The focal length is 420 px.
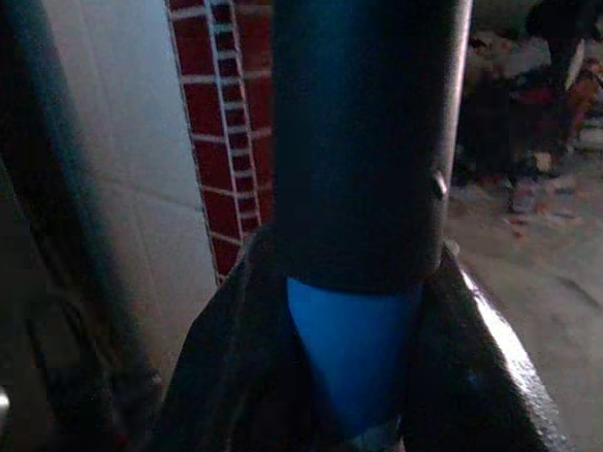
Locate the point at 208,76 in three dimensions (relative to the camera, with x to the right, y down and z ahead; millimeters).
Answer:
(-69, -111, 310)

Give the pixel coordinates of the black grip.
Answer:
(357, 117)

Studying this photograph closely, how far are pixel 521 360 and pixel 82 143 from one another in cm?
56.7

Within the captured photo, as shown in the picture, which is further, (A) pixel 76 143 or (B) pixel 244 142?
(A) pixel 76 143

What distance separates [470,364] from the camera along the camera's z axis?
5.7 centimetres

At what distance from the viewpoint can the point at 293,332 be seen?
6.1 cm

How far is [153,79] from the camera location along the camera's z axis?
0.347m

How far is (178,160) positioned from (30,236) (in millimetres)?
330

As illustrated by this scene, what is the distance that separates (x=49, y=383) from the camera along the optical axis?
607 millimetres

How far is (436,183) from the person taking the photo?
0.057 metres

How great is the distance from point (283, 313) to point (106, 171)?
20.06 inches

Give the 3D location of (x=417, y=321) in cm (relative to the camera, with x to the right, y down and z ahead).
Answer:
(1.8, 1.4, 6.3)

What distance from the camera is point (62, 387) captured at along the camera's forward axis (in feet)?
2.053

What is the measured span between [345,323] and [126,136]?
1.402 ft

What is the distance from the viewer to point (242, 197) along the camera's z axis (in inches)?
13.87

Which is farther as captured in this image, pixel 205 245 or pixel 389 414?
pixel 205 245

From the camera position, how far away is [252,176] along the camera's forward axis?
13.87 inches

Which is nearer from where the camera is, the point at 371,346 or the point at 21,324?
the point at 371,346
